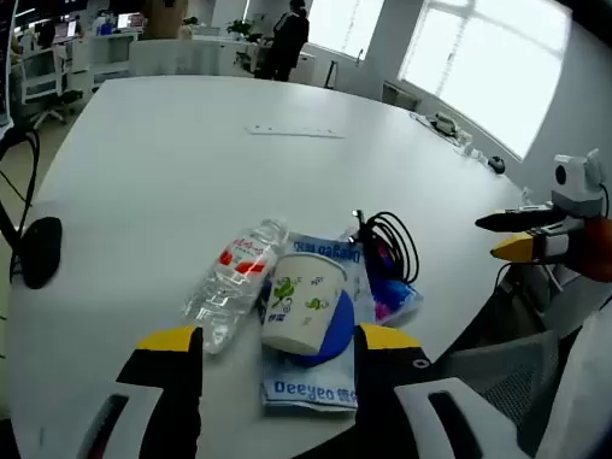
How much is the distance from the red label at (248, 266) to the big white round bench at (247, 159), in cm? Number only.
29.1

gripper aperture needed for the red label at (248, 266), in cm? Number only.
4.2

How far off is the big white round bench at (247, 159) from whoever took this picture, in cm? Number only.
47.3

